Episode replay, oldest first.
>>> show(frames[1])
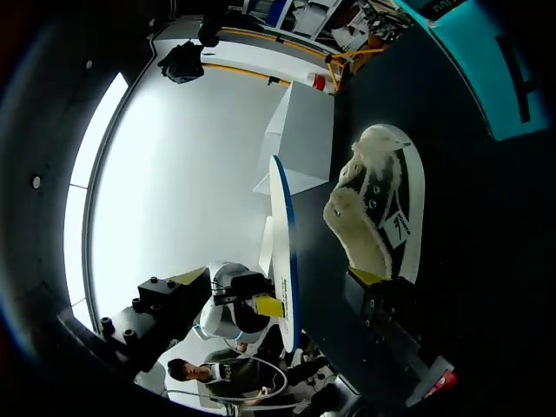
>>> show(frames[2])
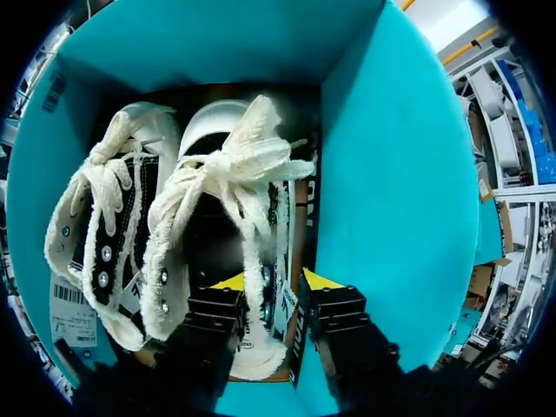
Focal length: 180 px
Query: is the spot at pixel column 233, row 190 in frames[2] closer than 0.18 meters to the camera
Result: Yes.
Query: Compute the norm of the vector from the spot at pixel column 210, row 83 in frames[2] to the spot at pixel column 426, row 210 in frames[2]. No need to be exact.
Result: It comes to 0.2 meters.
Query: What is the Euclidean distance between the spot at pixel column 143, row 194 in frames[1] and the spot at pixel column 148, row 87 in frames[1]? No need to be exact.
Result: Looks like 1.3 meters.
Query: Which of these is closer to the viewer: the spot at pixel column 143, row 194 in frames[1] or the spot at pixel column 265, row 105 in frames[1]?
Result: The closer one is the spot at pixel column 143, row 194 in frames[1].
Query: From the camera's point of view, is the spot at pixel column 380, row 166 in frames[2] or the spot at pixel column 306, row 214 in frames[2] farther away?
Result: The more distant is the spot at pixel column 306, row 214 in frames[2].
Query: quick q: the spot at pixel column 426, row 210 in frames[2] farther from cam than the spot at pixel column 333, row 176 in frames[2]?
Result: No.
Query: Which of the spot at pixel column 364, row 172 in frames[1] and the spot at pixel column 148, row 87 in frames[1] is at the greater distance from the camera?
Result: My answer is the spot at pixel column 148, row 87 in frames[1].
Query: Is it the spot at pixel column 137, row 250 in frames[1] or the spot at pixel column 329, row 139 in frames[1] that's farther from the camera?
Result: the spot at pixel column 137, row 250 in frames[1]
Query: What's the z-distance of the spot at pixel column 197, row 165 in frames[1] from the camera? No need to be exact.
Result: 1.5 meters or so.
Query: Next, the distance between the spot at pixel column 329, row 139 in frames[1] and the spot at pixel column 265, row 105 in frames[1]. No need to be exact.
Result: 1.6 meters
